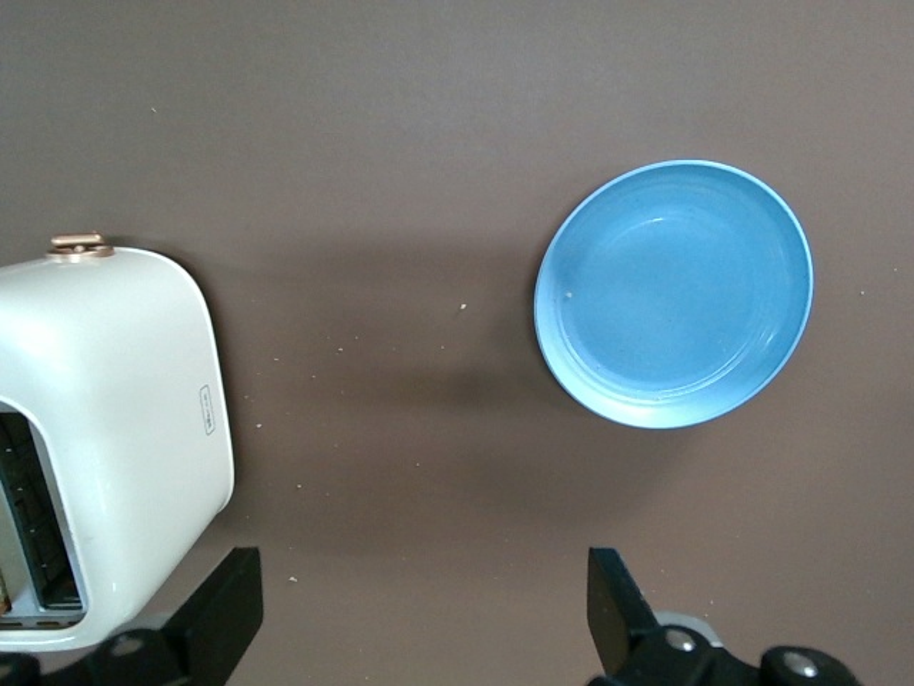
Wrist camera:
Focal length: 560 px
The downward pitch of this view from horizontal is 72 deg.
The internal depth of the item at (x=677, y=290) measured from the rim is 20 millimeters.
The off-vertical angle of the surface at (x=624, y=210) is 70 deg.
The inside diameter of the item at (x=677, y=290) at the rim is 186 millimeters.
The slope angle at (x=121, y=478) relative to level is 82 deg.
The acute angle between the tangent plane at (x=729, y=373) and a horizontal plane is 32 deg.
